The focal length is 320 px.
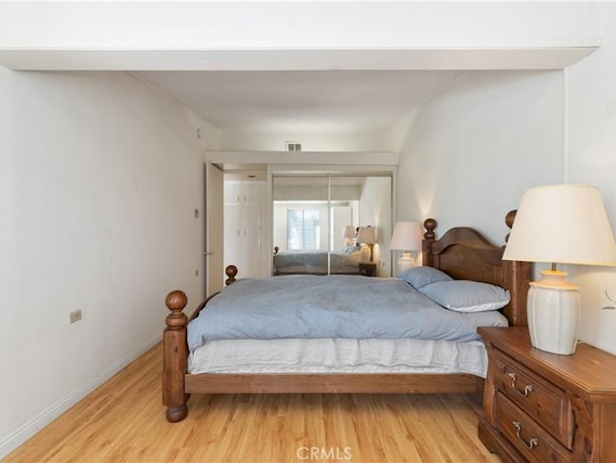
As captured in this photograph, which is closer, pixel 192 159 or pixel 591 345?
pixel 591 345

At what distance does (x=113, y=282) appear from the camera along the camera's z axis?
2619 millimetres

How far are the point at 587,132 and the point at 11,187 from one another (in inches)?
124

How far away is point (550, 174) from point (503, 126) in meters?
0.58

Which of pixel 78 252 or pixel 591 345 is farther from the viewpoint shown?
pixel 78 252

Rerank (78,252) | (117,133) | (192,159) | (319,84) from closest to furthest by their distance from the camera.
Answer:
(78,252) < (117,133) < (319,84) < (192,159)

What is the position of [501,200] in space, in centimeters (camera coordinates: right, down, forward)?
(142, -23, 244)

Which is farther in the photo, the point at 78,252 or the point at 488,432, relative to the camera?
the point at 78,252

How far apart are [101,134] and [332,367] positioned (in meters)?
2.44

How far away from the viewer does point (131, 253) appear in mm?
2870

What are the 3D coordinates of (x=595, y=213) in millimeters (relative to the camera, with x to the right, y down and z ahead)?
(1278, -82, 1491)

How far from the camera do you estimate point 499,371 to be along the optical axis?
180 cm

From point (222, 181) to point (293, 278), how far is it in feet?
8.05

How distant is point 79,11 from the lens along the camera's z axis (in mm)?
1553

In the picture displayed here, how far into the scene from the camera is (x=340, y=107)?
12.8ft

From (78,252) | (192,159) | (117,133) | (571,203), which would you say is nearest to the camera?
(571,203)

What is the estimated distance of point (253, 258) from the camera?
5.65 m

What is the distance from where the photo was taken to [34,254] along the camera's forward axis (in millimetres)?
1886

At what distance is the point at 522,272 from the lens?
2.12 m

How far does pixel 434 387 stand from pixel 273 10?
2.34m

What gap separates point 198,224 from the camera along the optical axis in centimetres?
431

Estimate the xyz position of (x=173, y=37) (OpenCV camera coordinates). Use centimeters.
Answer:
(-67, -97, 158)

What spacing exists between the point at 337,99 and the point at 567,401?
10.6 ft
